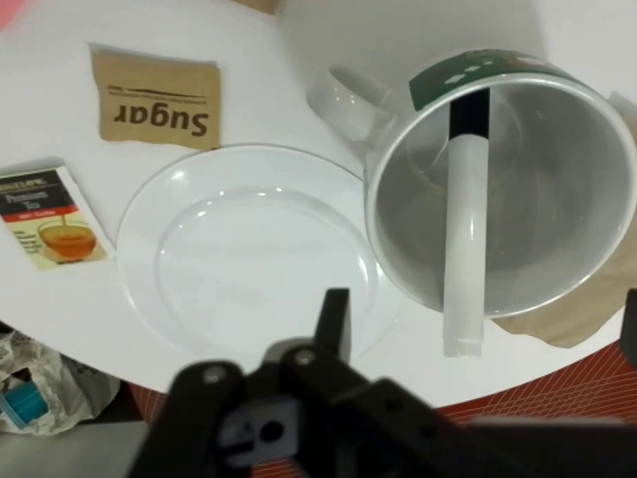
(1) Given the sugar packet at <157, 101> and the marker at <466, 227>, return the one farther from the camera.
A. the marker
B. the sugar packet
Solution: B
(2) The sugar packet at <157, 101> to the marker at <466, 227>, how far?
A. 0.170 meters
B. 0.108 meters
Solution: A
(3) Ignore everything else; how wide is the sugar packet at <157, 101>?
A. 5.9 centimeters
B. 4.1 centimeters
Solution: A
